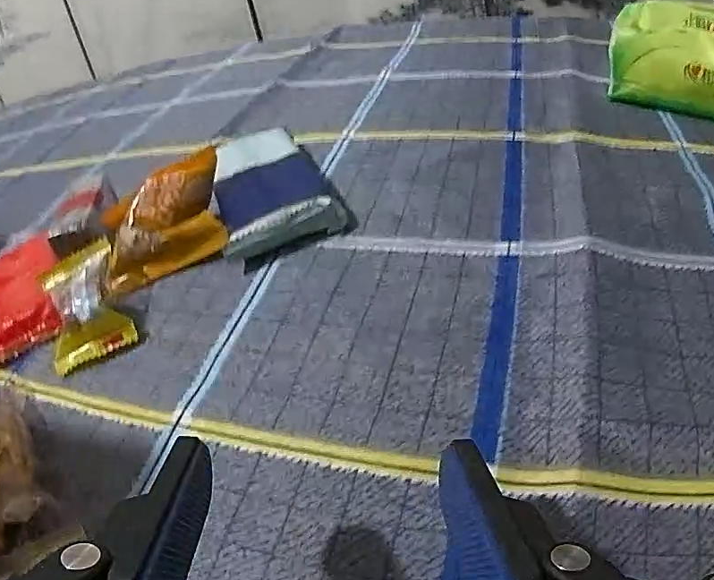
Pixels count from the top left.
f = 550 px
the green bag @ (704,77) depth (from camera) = 27.6 centimetres
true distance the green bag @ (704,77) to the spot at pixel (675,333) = 20.6 centimetres
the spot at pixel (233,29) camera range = 110.9 centimetres
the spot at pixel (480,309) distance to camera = 20.5 centimetres
